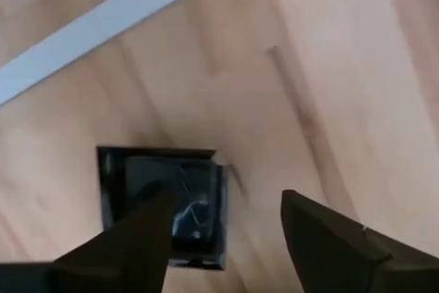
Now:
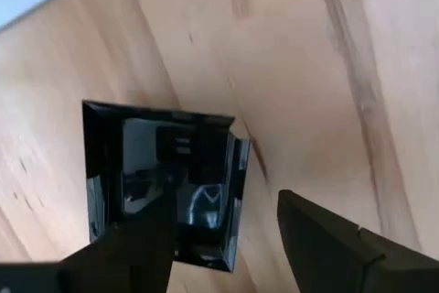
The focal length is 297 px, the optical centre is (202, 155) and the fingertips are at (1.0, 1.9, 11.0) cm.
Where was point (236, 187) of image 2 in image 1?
[221, 204]
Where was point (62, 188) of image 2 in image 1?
[77, 219]
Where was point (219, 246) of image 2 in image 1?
[212, 249]
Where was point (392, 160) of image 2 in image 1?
[334, 169]
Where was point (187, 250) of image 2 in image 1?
[184, 257]
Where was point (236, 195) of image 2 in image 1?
[221, 210]
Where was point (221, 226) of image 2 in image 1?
[212, 235]
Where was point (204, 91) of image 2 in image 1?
[189, 129]
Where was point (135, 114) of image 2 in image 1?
[136, 153]
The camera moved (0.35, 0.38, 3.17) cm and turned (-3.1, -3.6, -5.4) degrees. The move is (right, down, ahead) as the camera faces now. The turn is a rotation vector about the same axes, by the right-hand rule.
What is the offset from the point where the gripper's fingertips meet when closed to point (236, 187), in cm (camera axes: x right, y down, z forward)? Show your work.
In image 1: (221, 204)
Lens distortion: small
Without the rotation = (221, 204) rotated by (3.1, 3.6, 5.4) degrees = (236, 190)
Parallax in y = 190 - 187 = 3 px, too small to triangulate
Depth by eye ≈ 10.8 cm
Right of the camera = (x - centre x) * depth / focal length = (236 - 202) * 10.8 / 297 = 1.2 cm
Down from the camera = (y - centre y) * depth / focal length = (187 - 155) * 10.8 / 297 = 1.2 cm
From the fingertips = (right, down, depth) - fingertips = (1.2, 1.2, 10.8) - (1.0, 1.9, 11.0) = (0.2, -0.7, -0.2) cm
Is that point where the fingertips would close? yes
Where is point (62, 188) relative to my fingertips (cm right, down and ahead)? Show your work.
In image 1: (77, 219)
Lens distortion: small
Without the rotation = (77, 219) rotated by (3.1, 3.6, 5.4) degrees = (95, 190)
Parallax in x = 95 - 62 = 33 px
Pixels from centre = 95 - 202 = -107 px
Depth = (focal length * move right - pixels from centre * move ahead) / parallax = (297 * 0.35 - (-107) * 3.17) / 33 = (103.95 - (-339.19)) / 33 = 443.14 / 33 = 13.4 cm
Right of the camera = (x - centre x) * depth / focal length = (62 - 202) * 13.4 / 297 = -6.3 cm
Down from the camera = (y - centre y) * depth / focal length = (188 - 155) * 13.4 / 297 = 1.5 cm
From the fingertips = (right, down, depth) - fingertips = (-6.3, 1.5, 13.4) - (1.0, 1.9, 11.0) = (-7.3, -0.4, 2.4) cm
Is that point where the fingertips would close? no
